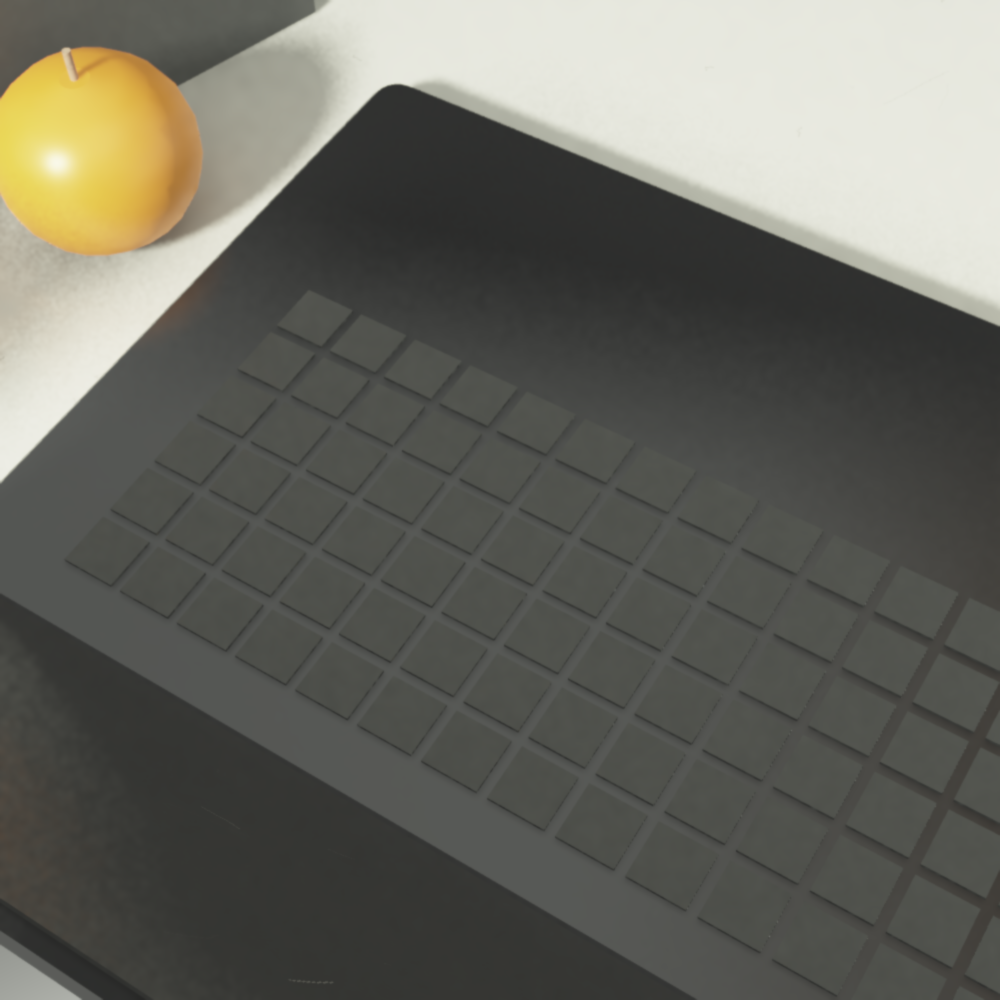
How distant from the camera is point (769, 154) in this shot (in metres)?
0.543

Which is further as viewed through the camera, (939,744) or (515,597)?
(515,597)

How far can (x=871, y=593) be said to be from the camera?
1.418 feet

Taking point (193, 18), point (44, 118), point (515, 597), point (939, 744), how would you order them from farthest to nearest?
point (193, 18) > point (44, 118) > point (515, 597) > point (939, 744)

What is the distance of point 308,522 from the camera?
0.450 metres

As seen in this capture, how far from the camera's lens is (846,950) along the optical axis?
14.88 inches

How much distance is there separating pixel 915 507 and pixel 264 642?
0.575 feet

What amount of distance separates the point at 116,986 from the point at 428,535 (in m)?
0.252

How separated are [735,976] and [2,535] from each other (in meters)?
0.224

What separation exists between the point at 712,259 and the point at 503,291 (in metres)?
0.063

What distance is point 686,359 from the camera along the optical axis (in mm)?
480

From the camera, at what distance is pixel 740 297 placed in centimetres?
49.3

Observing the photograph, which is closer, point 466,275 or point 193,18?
point 466,275

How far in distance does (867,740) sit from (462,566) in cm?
11.2

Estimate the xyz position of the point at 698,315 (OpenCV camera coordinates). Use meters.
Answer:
(0.058, -0.054, 0.489)

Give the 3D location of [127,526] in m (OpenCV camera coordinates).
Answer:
(-0.100, 0.007, 0.453)

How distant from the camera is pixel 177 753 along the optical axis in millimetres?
351

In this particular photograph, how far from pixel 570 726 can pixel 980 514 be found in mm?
126

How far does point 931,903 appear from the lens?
0.384 m

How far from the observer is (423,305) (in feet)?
1.624

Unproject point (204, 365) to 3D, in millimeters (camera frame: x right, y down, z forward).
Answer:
(-85, -39, 485)

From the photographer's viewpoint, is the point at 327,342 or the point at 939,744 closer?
the point at 939,744

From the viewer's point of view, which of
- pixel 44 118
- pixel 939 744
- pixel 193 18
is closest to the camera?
pixel 939 744
